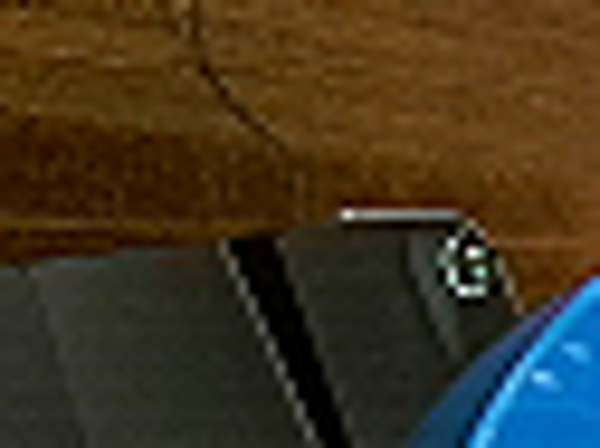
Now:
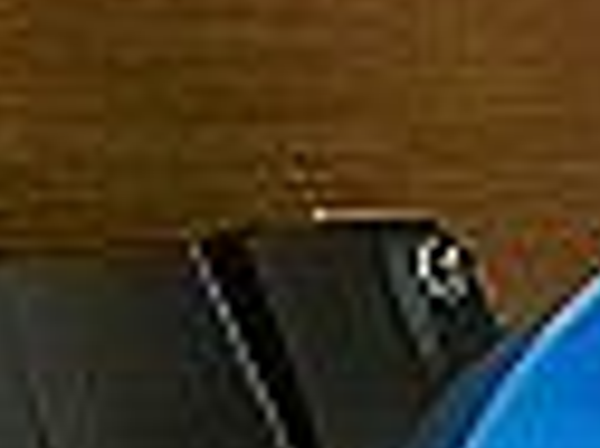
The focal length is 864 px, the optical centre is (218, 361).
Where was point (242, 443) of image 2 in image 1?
[273, 439]
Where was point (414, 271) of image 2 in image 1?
[439, 269]
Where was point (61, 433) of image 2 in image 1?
[99, 429]
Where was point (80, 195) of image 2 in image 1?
[107, 194]
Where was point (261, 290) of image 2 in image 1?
[290, 288]
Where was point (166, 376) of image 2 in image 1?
[199, 373]
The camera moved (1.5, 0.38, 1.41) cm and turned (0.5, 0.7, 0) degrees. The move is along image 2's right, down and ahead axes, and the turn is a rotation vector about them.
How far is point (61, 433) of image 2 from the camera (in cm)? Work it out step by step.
Same point in image 1: (99, 429)
Lens distortion: small
Without the rotation = (99, 429) rotated by (-0.5, -0.7, 0) degrees = (88, 437)
Shift in x = 88 − 61 = 27 px
Pixels from centre = 88 − 218 = -130 px
Depth = (focal length × move right − pixels from centre × move ahead) ÷ shift = (864 × 1.5 − (-130) × 1.41) ÷ 27 = (1296 − (-183.3)) ÷ 27 = 1479.3 ÷ 27 = 54.8 cm
